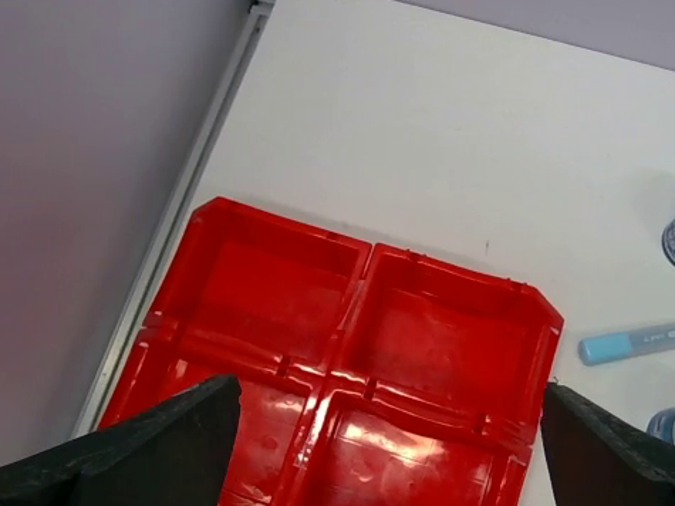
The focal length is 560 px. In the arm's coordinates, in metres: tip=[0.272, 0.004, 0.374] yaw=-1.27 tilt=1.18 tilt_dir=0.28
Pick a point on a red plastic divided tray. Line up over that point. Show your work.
Red plastic divided tray: at (391, 367)
Going straight down, the gripper lands at: (379, 469)
Error right in the image ≈ 0.009 m
Error up in the image ≈ 0.093 m
Image right, in the arm's axes = (cos(yaw), sin(yaw)) = (cos(-1.27), sin(-1.27)) = (0.296, -0.955)
Image up, in the arm's axes = (-sin(yaw), cos(yaw)) = (0.955, 0.296)
Move = error right · image right + error up · image up = 0.009 · (0.296, -0.955) + 0.093 · (0.955, 0.296) = (0.091, 0.019) m
Goal = tip + move = (0.272, 0.004) + (0.091, 0.019) = (0.363, 0.023) m
Length of the move = √(0.091² + 0.019²) = 0.093 m
Lined up to begin with (within 0.02 m)? 0.093 ≥ 0.02, so no
